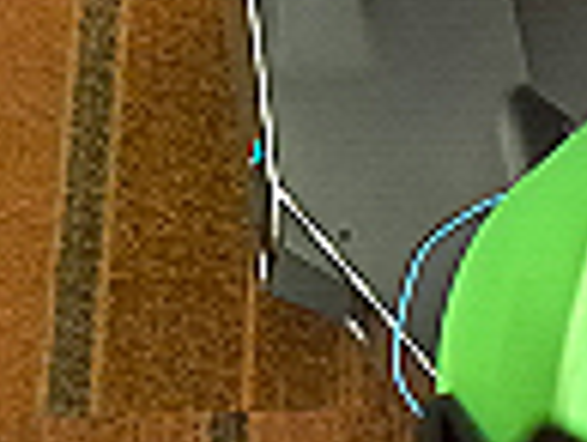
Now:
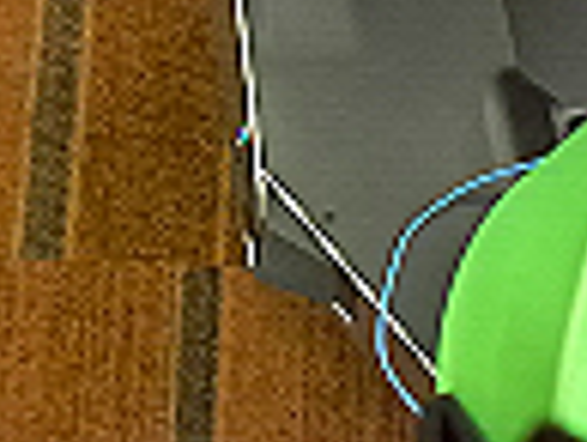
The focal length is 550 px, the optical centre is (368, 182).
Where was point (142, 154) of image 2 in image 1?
[166, 300]
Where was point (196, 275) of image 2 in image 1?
[222, 422]
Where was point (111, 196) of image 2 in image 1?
[136, 346]
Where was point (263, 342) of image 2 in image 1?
out of view
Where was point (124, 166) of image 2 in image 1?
[148, 309]
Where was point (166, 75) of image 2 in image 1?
[189, 218]
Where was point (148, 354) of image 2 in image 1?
out of view
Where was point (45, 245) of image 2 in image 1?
[69, 399]
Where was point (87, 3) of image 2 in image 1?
[110, 147]
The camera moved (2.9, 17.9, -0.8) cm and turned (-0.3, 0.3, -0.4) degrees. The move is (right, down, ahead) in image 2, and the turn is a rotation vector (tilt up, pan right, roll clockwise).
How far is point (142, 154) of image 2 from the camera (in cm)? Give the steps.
Match in image 1: (166, 300)
Lens distortion: small
Corrected for the turn = (166, 300) rotated by (0.3, -0.3, 0.4) degrees = (162, 296)
Shift in y = 296 - 154 = 142 px
Pixels from centre = 296 - 182 = 114 px
Depth = (focal length · move down - pixels from centre · move ahead) / shift = (550 · 17.9 - 114 · (-0.8)) / 142 = (9845 - (-91.2)) / 142 = 9936.2 / 142 = 70.0 cm
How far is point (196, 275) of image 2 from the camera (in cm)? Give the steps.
Match in image 1: (222, 422)
Lens distortion: small
Corrected for the turn = (222, 422) rotated by (0.3, -0.3, 0.4) degrees = (218, 418)
Shift in y = 418 - 275 = 143 px
Pixels from centre = 418 - 182 = 236 px
Depth = (focal length · move down - pixels from centre · move ahead) / shift = (550 · 17.9 - 236 · (-0.8)) / 143 = (9845 - (-188.8)) / 143 = 10033.8 / 143 = 70.2 cm
